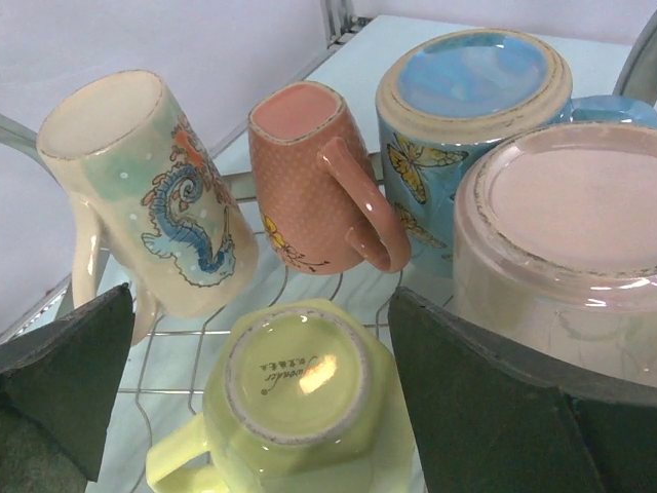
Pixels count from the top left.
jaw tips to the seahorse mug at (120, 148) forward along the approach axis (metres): 0.087
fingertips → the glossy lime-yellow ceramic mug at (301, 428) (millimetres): 44
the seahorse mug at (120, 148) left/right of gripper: left
